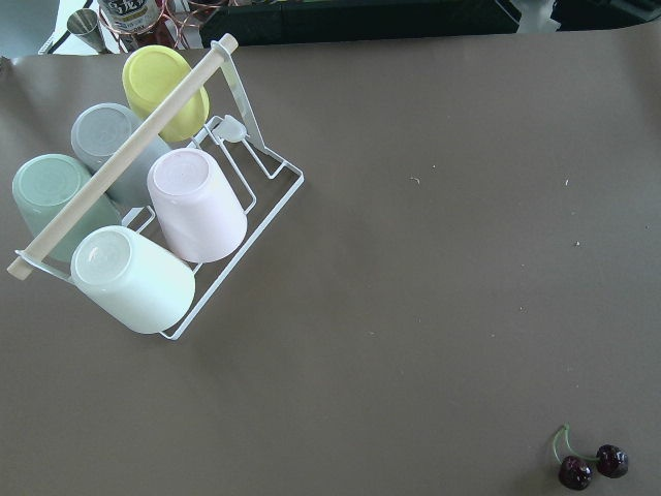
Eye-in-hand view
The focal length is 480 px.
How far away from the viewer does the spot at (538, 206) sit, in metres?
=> Somewhere near 0.526m.
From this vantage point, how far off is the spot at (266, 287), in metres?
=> Around 0.511m.
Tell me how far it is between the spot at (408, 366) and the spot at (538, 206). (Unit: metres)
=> ~0.227m
